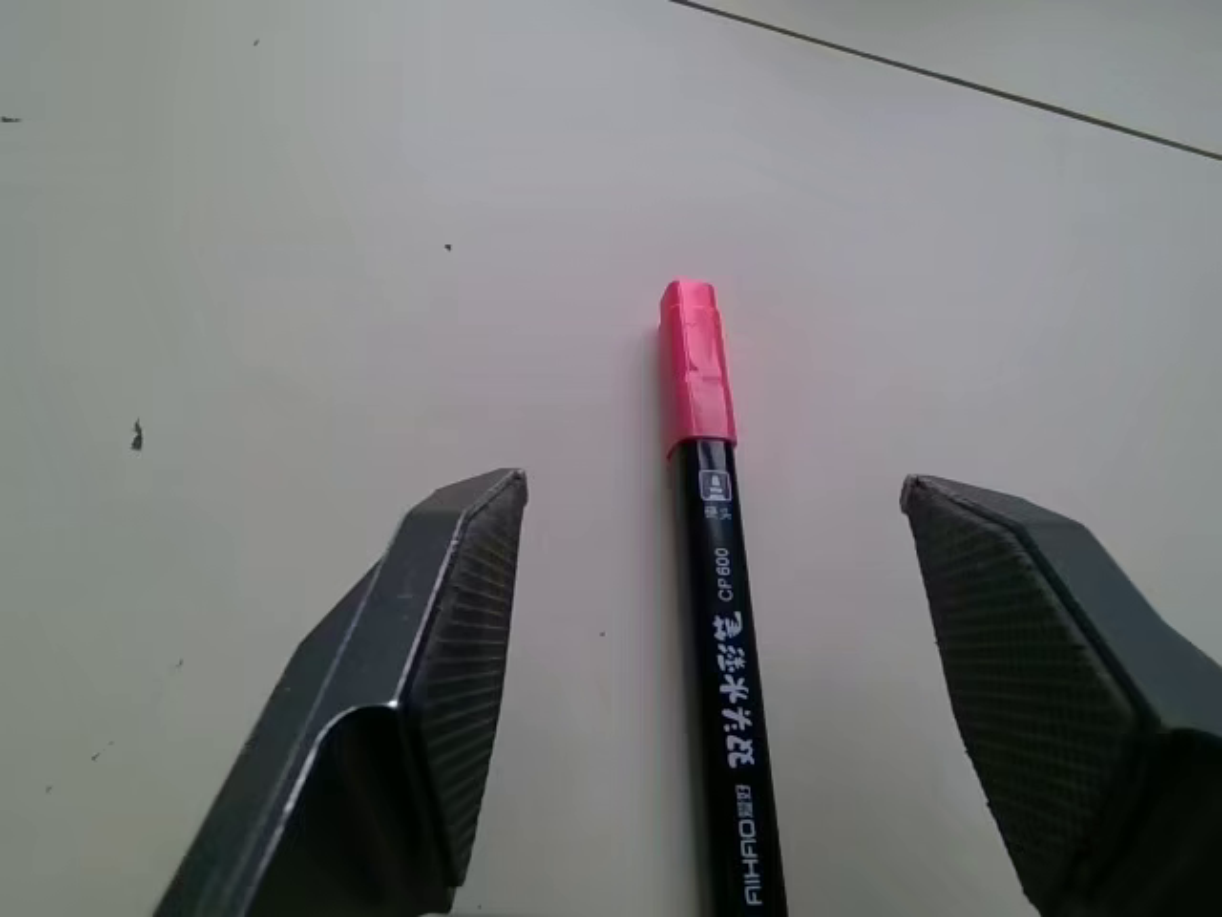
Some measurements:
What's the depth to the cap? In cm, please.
14.2 cm
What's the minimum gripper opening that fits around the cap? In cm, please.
1.3 cm
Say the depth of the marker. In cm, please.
11.9 cm
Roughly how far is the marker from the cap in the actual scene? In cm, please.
5.1 cm
